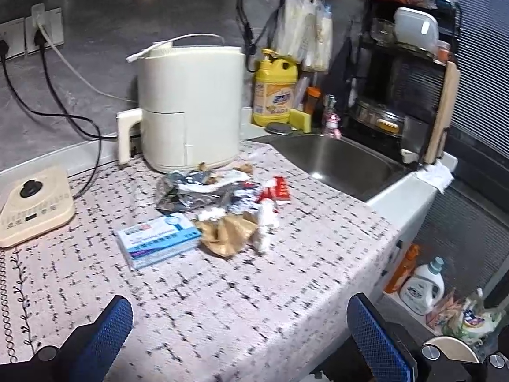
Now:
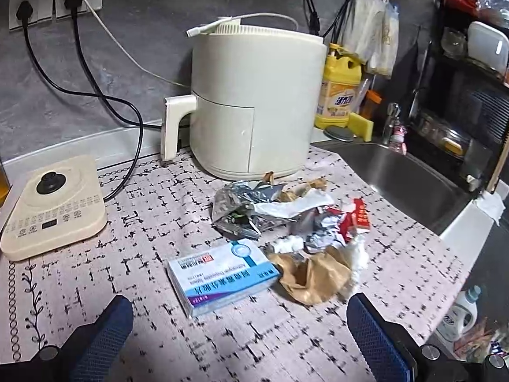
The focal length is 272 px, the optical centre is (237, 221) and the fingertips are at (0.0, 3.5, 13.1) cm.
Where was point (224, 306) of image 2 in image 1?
[159, 262]
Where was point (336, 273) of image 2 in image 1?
[242, 227]
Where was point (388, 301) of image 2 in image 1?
[304, 254]
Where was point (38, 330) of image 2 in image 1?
[23, 293]
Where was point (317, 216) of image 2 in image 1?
[233, 189]
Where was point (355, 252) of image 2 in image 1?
[261, 211]
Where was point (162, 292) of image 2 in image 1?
[115, 256]
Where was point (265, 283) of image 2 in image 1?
[190, 242]
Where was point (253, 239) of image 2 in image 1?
[182, 212]
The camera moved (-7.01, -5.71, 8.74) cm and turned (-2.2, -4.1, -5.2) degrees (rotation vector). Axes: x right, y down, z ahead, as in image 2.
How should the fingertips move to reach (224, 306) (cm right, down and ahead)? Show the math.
Match in image 1: (159, 262)
Lens distortion: small
With the camera's turn undone = (159, 262) rotated by (2.2, 4.1, 5.2) degrees = (177, 245)
Shift in y = 245 - 306 = -61 px
Pixels from centre = 245 - 221 = 24 px
Depth = (focal length × move down - pixels from centre × move ahead) / shift = (272 × (-5.71) - 24 × 8.74) / (-61) = (-1553.12 - 209.76) / (-61) = -1762.88 / (-61) = 28.9 cm
Right of the camera ≈ -1.5 cm
Down from the camera ≈ 9.5 cm
From the fingertips = (right, down, depth) - fingertips = (-1.5, 9.5, 28.9) - (0.0, 3.5, 13.1) = (-1.5, 6.0, 15.8) cm
Would the fingertips close on that exact spot? no
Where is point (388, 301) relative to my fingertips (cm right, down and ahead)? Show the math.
Match in image 1: (304, 254)
Lens distortion: too large to triangulate
Depth by eye ≈ 29.2 cm
Right of the camera ≈ 19.0 cm
Down from the camera ≈ 10.1 cm
From the fingertips = (right, down, depth) - fingertips = (19.0, 10.1, 29.2) - (0.0, 3.5, 13.1) = (19.0, 6.6, 16.1) cm
Would the fingertips close on that exact spot? no
